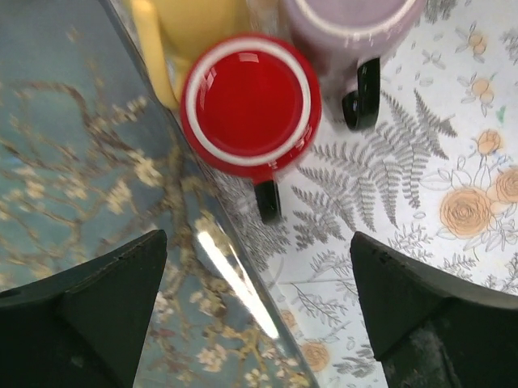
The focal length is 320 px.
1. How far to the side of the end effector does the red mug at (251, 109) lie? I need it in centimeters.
0.4 cm to the left
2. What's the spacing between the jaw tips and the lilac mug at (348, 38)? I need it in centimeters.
11.7 cm
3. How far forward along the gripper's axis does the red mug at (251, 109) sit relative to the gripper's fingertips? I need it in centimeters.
6.9 cm
